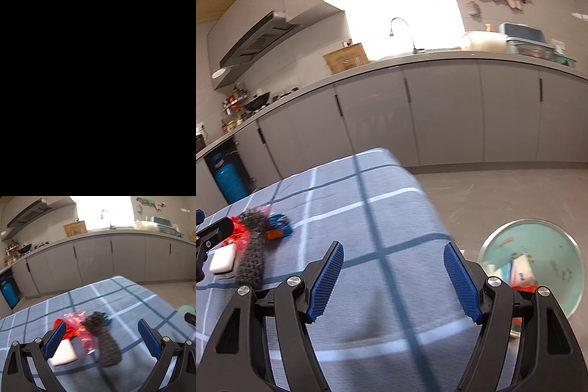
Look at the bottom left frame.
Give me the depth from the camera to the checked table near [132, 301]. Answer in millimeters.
291 mm.
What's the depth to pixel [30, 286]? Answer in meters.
1.274 m.
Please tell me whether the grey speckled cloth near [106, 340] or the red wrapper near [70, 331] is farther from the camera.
The red wrapper.
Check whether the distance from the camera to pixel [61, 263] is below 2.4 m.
Yes.
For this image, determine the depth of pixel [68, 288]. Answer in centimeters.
128.7 cm.
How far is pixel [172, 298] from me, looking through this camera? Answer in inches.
35.5 in.
